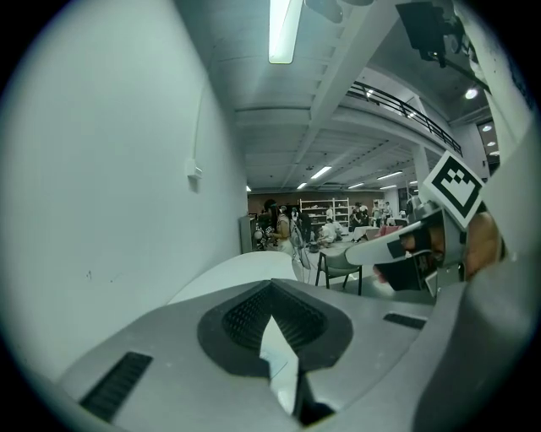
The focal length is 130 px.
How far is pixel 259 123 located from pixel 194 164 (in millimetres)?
1493

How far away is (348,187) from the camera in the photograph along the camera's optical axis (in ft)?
14.655

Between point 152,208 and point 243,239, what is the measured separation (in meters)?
1.378

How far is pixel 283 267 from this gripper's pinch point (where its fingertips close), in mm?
669

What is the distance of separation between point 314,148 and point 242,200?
2246 millimetres

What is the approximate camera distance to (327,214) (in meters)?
4.530

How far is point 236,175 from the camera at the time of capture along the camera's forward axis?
5.483ft

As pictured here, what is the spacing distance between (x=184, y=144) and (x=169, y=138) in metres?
0.121

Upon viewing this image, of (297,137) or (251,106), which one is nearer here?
(251,106)

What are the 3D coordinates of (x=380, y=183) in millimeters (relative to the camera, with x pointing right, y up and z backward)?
(4522, 1384, -4110)

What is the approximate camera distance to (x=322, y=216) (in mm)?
4562

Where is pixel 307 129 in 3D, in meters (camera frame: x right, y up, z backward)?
(0.697, 1.622, -2.018)

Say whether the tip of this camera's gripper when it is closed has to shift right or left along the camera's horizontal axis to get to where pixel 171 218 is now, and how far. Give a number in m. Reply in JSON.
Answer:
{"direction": "left", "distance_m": 0.418}

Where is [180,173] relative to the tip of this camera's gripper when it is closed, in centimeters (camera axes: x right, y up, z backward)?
(-43.0, 26.4, -40.8)

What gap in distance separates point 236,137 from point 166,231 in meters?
1.740

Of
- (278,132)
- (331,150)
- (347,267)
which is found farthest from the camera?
(331,150)

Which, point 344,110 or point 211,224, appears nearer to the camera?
point 211,224

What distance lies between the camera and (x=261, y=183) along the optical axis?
4.484m

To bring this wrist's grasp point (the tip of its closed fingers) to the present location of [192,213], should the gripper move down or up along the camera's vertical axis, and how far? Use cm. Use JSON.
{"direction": "up", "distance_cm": 7.7}

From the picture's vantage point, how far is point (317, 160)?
3528mm

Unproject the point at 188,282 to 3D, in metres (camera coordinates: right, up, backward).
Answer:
(-0.393, -0.315, -0.518)

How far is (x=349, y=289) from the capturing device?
1.437 meters

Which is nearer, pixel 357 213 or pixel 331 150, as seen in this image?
pixel 331 150

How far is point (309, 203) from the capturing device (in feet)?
15.171

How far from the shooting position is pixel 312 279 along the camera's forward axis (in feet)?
6.965

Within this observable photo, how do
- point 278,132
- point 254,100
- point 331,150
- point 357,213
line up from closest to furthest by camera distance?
point 254,100 → point 278,132 → point 331,150 → point 357,213

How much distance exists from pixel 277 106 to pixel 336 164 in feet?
10.277
